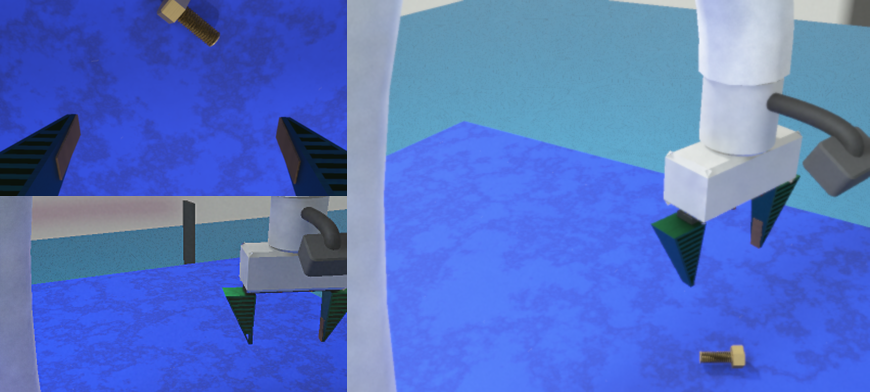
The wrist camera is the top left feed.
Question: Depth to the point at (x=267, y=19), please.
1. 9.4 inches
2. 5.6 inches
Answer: 1

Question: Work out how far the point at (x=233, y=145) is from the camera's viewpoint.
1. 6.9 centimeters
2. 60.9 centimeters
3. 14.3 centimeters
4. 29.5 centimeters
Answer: 4

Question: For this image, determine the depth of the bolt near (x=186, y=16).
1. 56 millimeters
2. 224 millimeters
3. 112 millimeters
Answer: 2

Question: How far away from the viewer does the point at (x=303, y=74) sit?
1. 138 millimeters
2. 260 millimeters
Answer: 2

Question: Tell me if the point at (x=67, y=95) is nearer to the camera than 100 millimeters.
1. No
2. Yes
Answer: 1

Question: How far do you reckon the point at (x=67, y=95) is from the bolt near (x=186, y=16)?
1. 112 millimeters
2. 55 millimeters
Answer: 1

